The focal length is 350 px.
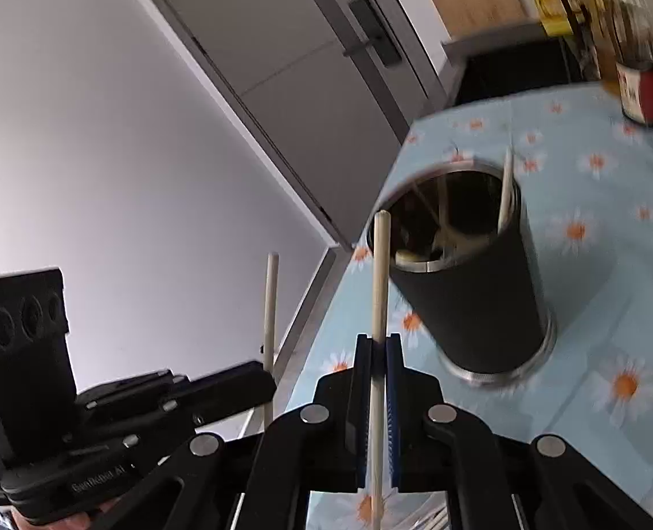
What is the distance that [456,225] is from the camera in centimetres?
26.4

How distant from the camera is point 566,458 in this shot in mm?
54

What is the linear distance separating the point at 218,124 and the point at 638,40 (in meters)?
1.63

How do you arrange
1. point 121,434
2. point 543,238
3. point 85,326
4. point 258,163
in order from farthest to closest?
point 258,163
point 85,326
point 543,238
point 121,434

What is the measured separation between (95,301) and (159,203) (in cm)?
47.3

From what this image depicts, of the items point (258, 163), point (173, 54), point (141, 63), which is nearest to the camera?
point (141, 63)

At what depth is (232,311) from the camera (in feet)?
5.21

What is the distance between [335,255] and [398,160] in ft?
4.88

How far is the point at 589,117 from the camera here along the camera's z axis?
40.6 cm

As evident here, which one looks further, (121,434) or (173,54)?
(173,54)

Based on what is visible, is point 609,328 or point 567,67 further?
point 567,67

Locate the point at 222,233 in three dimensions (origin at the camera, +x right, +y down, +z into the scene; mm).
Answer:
(-478, -141, 1565)

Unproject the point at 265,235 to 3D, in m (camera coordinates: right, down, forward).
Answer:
(-0.309, -0.145, 1.751)

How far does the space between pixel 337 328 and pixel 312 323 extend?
57.50 inches

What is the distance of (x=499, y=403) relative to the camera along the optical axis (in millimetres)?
258

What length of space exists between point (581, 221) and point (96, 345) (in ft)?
4.73

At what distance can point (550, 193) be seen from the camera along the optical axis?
0.37 meters

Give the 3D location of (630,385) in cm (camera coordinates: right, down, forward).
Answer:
(23.6, 9.9, 18.9)

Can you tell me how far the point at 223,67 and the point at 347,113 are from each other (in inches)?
24.26

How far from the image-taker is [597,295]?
25.6 cm

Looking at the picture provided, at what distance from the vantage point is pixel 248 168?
1.67m

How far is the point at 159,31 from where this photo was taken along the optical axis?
48.77 inches

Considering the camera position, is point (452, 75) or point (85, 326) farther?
point (85, 326)
